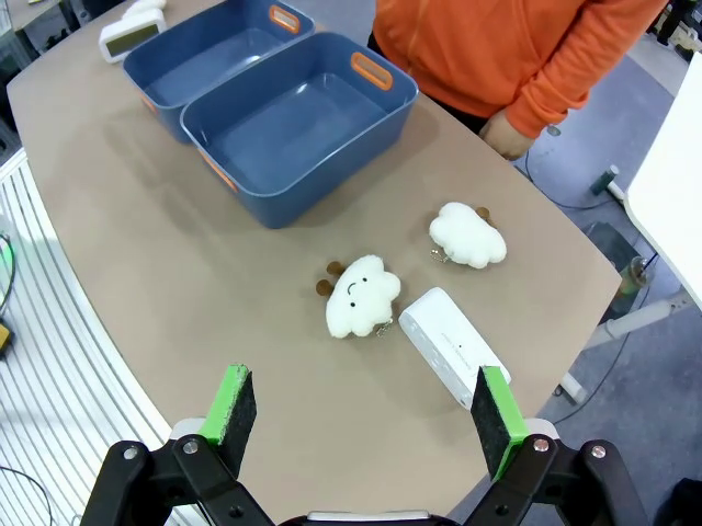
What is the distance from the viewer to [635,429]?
1.268 metres

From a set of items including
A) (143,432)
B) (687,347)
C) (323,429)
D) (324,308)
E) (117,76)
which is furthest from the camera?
(687,347)

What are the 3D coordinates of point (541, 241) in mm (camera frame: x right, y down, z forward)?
(274, -42, 533)

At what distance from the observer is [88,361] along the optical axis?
0.567m

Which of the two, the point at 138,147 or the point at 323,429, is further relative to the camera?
the point at 138,147

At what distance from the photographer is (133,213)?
0.505 m

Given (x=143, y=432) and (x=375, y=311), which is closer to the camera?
(x=375, y=311)

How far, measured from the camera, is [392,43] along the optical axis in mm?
641

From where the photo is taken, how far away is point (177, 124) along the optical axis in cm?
49.6

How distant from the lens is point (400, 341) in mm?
469

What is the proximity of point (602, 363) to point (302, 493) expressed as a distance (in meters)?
1.446

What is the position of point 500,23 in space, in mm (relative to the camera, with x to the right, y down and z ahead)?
(212, -352, 464)

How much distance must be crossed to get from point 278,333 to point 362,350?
3.99 inches

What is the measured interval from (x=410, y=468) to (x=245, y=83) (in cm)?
54.6

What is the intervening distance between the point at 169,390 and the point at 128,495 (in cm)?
40.3

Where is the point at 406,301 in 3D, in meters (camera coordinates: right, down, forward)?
(0.067, 0.039, 0.487)

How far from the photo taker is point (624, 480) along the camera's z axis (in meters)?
0.071

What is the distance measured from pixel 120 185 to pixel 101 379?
0.321m

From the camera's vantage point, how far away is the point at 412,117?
0.595 m

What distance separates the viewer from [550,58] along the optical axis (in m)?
0.500

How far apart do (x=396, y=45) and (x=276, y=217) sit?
412 mm

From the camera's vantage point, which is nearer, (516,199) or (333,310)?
(333,310)

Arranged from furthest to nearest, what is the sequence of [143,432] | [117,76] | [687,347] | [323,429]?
[687,347]
[117,76]
[143,432]
[323,429]
